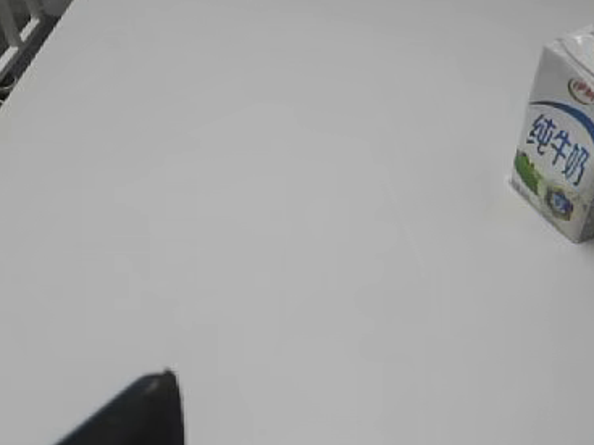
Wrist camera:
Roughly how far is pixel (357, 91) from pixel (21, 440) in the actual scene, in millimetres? A string stretched from pixel (357, 91) to pixel (21, 440) would measure 324 mm.
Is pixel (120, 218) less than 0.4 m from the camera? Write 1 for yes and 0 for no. 0
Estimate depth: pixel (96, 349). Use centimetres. The distance from the camera to pixel (96, 349) is 42.8 cm.
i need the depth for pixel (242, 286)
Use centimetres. The camera sees pixel (242, 286) at a depth of 45.4 cm.
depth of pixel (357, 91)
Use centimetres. Pixel (357, 91) appears at a camera distance of 58.0 cm.
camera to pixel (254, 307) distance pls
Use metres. The camera is separated from pixel (254, 307) by 0.443 m.
